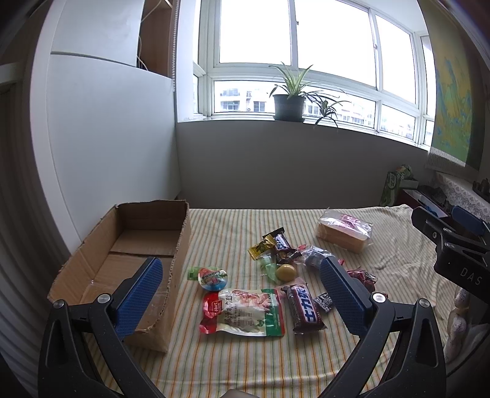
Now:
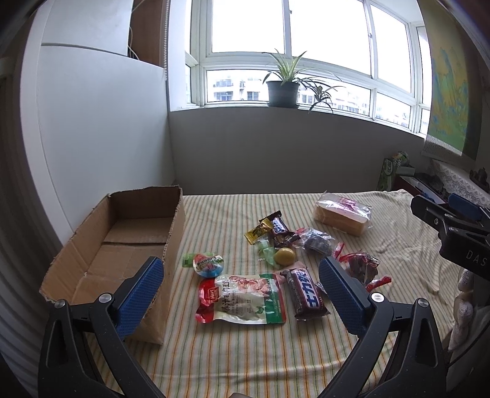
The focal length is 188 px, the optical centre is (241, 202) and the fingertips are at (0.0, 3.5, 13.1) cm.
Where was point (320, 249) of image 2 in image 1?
[320, 266]
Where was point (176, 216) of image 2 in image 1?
[183, 231]
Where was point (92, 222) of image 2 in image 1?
[99, 231]
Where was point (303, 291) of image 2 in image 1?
[302, 306]
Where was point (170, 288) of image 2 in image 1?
[175, 300]
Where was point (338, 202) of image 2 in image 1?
[340, 220]
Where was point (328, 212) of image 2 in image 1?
[329, 230]
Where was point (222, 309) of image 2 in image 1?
[225, 322]
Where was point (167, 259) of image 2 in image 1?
[174, 273]
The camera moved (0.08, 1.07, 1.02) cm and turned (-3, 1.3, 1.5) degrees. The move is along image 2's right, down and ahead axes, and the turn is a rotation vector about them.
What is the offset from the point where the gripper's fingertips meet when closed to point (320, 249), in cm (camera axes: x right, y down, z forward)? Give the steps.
Match in image 1: (320, 266)
Lens distortion: too large to triangulate
Depth by eye: about 22.3 cm
Right of the camera: about 10.2 cm
Down from the camera: about 6.0 cm
From the fingertips = (right, down, depth) - fingertips = (10.2, 6.0, 22.3) - (0.0, 3.5, 13.1) = (10.2, 2.5, 9.2) cm
Is that point where the fingertips would close? no
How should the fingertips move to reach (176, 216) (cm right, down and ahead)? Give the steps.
Match in image 1: (183, 231)
Lens distortion: small
Corrected for the turn = (183, 231) rotated by (3, -1.3, -1.5) degrees = (179, 223)
Disparity in y = 223 - 216 = 7 px, too small to triangulate
Depth by eye: about 22.2 cm
Right of the camera: about -8.1 cm
Down from the camera: about 1.7 cm
From the fingertips = (right, down, depth) - fingertips = (-8.1, 1.7, 22.2) - (0.0, 3.5, 13.1) = (-8.1, -1.8, 9.1) cm
Is that point where the fingertips would close? no
